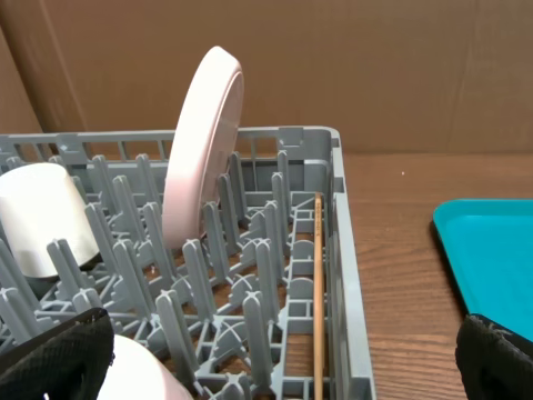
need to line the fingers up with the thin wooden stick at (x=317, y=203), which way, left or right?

right

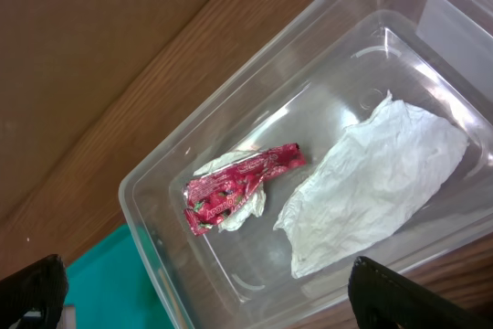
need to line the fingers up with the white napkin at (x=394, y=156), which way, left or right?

right

